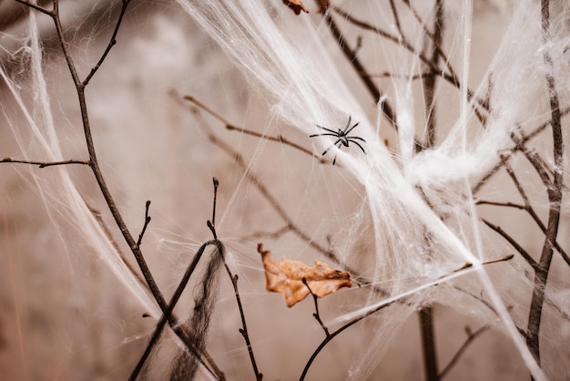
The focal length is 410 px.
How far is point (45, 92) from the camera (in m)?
0.369
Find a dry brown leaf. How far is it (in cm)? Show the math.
Position in the image: (295, 275)
Edge pixels: (265, 272), (351, 285)
Span in pixels = √((351 − 265)² + (285 − 272)²) = 87 px
Actual span ≈ 6.3 cm
Depth = focal length × actual span ÷ span in pixels = 410 × 6.3 ÷ 87 = 29.7 cm
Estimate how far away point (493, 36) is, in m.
0.373
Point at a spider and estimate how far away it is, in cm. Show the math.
Position in the image: (340, 137)
Edge pixels: (309, 137), (365, 140)
Span in pixels = √((365 − 309)² + (140 − 137)²) = 56 px
Actual span ≈ 4.8 cm
Depth = focal length × actual span ÷ span in pixels = 410 × 4.8 ÷ 56 = 35.1 cm
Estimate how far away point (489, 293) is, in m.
0.358
